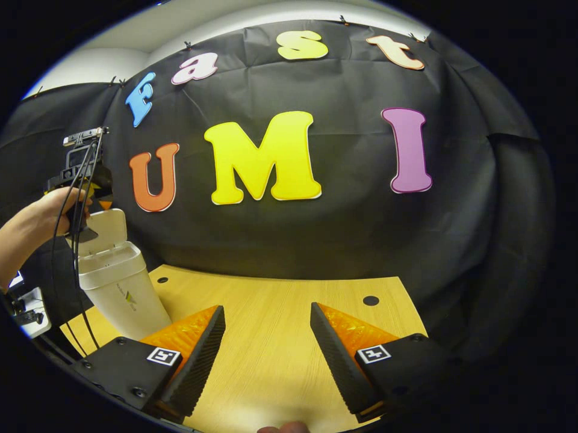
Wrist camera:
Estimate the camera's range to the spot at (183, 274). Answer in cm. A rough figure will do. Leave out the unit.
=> 71
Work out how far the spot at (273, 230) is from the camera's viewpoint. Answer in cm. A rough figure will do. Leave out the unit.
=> 60
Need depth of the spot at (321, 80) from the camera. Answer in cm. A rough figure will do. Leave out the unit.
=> 48
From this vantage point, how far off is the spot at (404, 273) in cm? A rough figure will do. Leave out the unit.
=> 61
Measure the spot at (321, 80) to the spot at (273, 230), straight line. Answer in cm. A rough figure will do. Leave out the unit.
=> 60
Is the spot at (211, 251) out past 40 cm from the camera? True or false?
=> True
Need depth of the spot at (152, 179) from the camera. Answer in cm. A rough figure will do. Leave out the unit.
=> 62
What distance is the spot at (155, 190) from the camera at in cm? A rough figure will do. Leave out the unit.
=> 63
